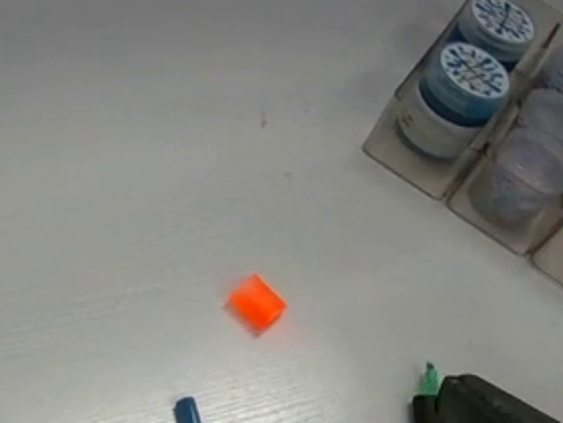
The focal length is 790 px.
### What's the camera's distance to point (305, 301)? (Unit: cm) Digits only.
52.4

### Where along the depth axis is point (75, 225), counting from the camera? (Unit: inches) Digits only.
19.7

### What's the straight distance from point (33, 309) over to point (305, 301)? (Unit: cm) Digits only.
17.8

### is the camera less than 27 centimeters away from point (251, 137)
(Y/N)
N

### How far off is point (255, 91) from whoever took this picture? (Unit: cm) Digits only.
63.8

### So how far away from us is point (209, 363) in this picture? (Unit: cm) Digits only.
47.0

